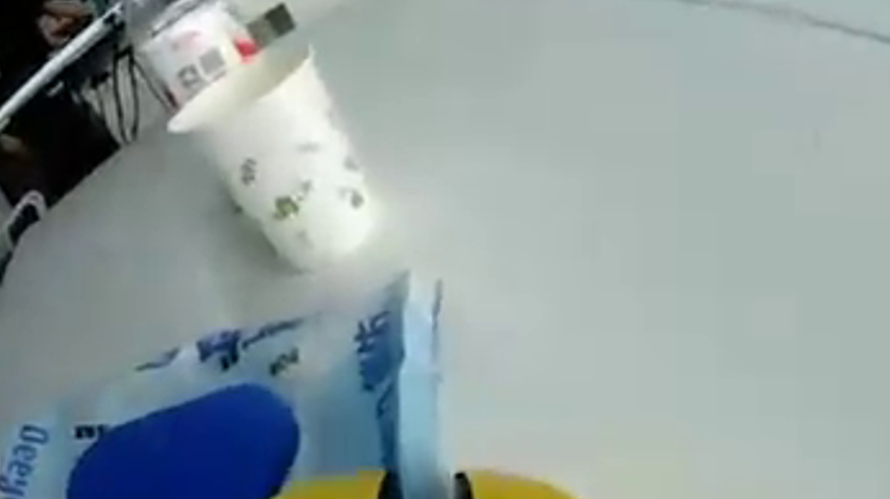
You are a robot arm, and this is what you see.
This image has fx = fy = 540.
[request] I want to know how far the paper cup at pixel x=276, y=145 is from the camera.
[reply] About 0.189 metres.
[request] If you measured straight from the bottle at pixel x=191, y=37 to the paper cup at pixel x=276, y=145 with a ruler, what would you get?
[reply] About 0.096 metres.
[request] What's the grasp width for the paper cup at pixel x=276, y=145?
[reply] About 0.049 metres.
